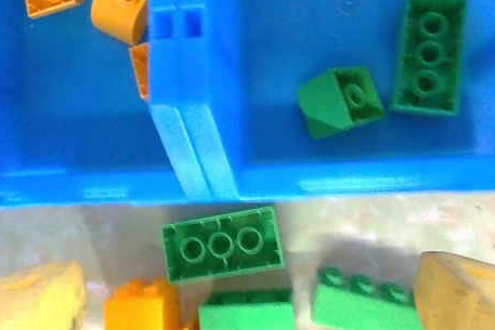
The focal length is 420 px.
**Suppose someone mistakenly exchanged the positions of the green brick at (x=233, y=243) and the orange-yellow brick at (x=142, y=314). Would the orange-yellow brick at (x=142, y=314) end up on the right or left of the green brick at (x=233, y=243) from this camera's view?**
right

**If the arm adds an item to the left end of the row formed by the green brick at (x=233, y=243) and the orange-yellow brick at (x=142, y=314), which one does it go next to, the orange-yellow brick at (x=142, y=314) or the green brick at (x=233, y=243)?**
the orange-yellow brick

**If the image were displayed upside down on a monitor, which of the orange brick at (x=120, y=2) or the green brick at (x=233, y=243) would a viewer see further up the screen?**
the green brick

